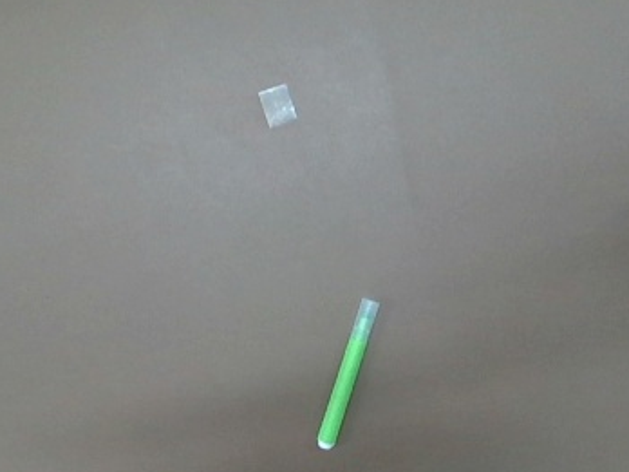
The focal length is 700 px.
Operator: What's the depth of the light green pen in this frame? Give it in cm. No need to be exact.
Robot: 58
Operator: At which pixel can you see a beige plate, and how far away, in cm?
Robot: Not in frame
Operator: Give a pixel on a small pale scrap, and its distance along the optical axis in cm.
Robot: <273, 103>, 58 cm
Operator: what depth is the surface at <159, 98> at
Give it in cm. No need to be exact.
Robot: 58
